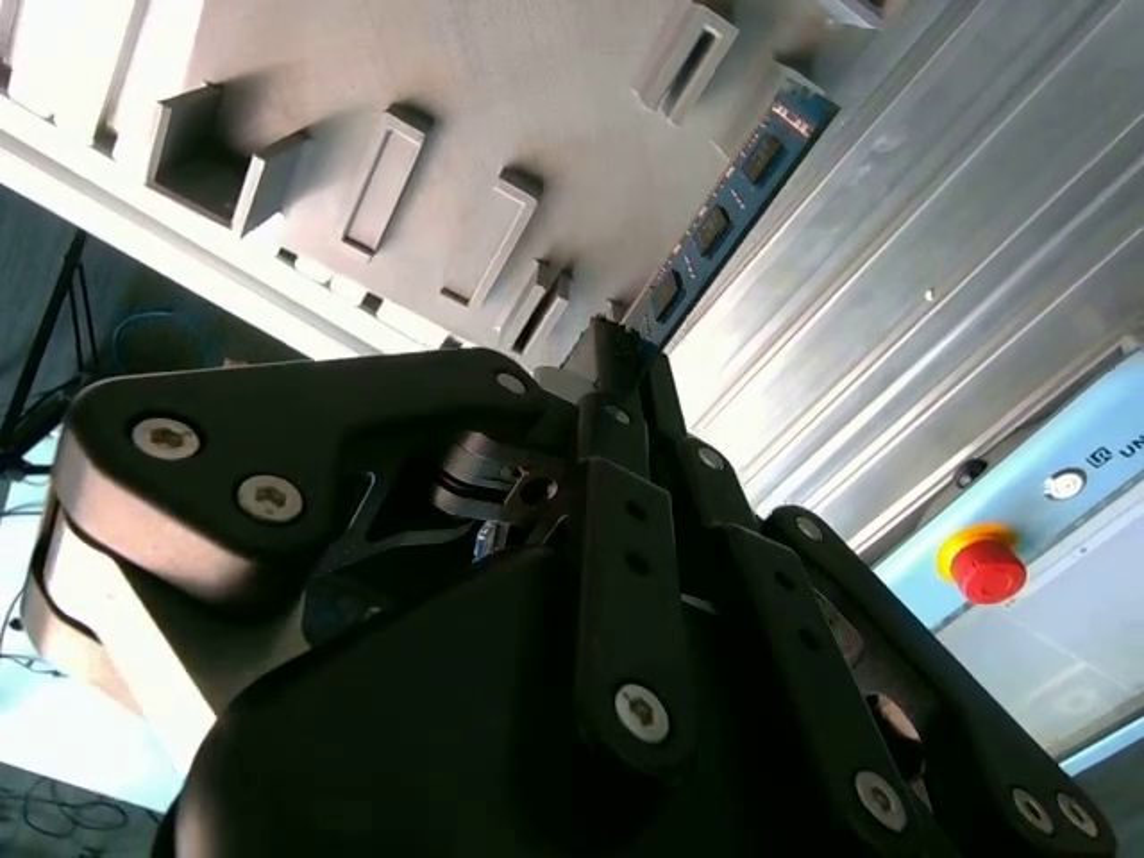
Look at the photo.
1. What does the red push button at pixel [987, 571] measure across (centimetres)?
It's about 3.3 centimetres across.
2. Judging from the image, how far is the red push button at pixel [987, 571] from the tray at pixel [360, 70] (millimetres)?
Roughly 328 millimetres.
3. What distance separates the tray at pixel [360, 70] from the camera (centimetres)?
The depth is 25.4 centimetres.
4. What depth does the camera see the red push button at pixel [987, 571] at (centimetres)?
It's about 30.9 centimetres away.
